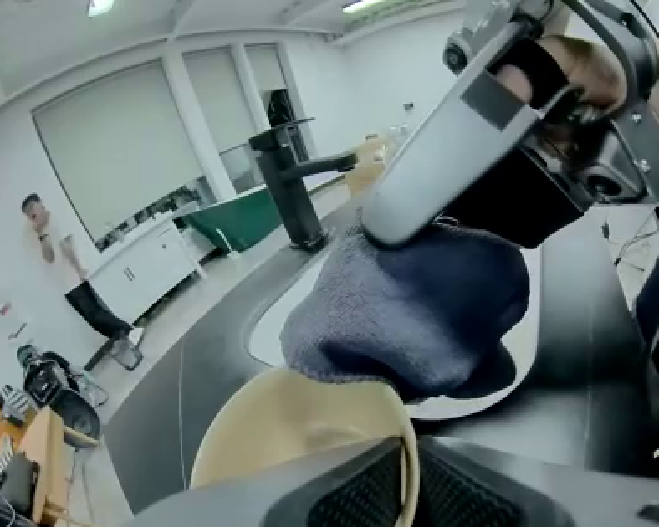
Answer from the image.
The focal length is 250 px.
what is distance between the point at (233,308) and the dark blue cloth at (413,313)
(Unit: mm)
Around 315 millimeters, point to point.
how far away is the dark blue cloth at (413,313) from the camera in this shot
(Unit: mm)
It's roughly 88 millimeters from the lens.
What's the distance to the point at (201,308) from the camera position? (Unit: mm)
Close to 2248 millimeters.
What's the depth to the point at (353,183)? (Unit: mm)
That's 3169 millimeters.
